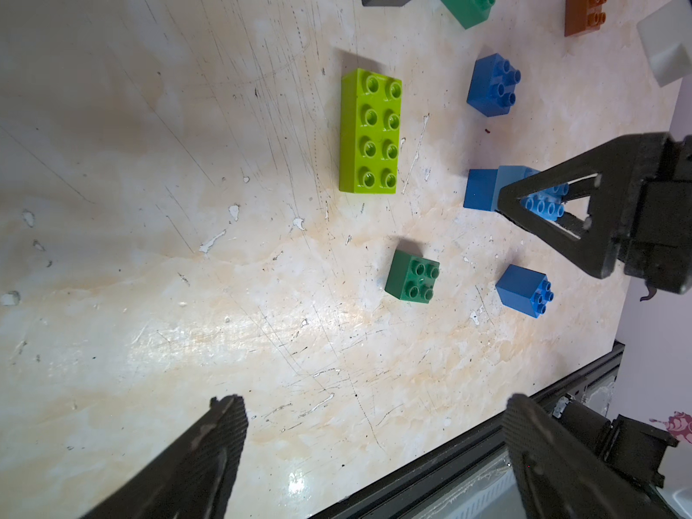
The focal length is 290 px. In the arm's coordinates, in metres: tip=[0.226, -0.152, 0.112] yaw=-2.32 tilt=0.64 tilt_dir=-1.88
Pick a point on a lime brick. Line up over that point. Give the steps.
Lime brick: pixel (369, 131)
Where the gripper would land: (278, 306)
Error right in the image ~ 0.052 m
Error up in the image ~ 0.096 m
Image right, in the arm's axes = (cos(yaw), sin(yaw)) = (cos(-2.32), sin(-2.32)) = (-0.681, -0.732)
Image up, in the arm's axes = (-sin(yaw), cos(yaw)) = (0.732, -0.681)
Move = error right * image right + error up * image up = 0.052 * (-0.681, -0.732) + 0.096 * (0.732, -0.681) = (0.035, -0.103) m
Target = tip + move = (0.226, -0.152) + (0.035, -0.103) = (0.261, -0.255) m
Length of the move = sqrt(0.035**2 + (-0.103)**2) = 0.109 m
Lined up before the move (within 0.02 m)? 0.109 >= 0.02, so no
